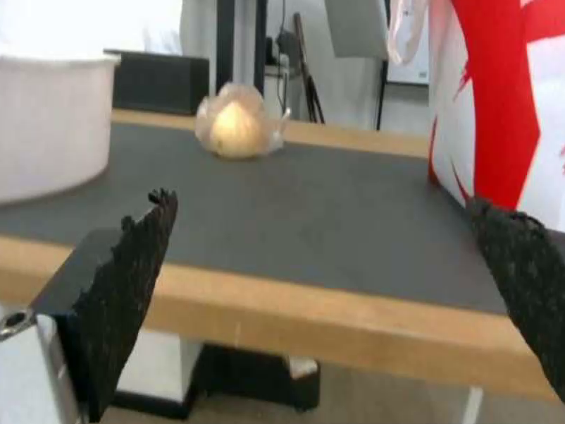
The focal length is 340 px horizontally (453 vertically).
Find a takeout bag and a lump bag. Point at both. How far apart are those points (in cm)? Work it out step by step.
Takeout bag: pixel (536, 83), depth ≈ 23.4 cm
Lump bag: pixel (238, 130), depth ≈ 46.9 cm
Difference across the image ≈ 24.2 cm
Depth difference = 46.9 − 23.4 = 23.5 cm
Straight-line distance = √(difference across the image² + depth difference²) = √(24.2² + 23.5²) = 33.7 cm
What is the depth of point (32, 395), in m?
0.061
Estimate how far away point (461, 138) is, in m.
0.316
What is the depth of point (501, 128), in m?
0.263
